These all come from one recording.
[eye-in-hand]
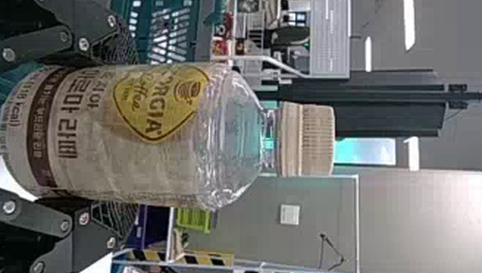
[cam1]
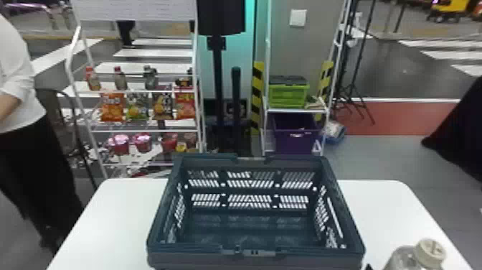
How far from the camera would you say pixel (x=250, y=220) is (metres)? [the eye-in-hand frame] 2.16 meters
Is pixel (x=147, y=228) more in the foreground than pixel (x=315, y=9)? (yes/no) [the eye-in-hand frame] no
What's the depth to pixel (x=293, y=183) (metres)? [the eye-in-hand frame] 2.16 meters
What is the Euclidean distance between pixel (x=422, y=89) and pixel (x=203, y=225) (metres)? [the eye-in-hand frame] 1.39 meters
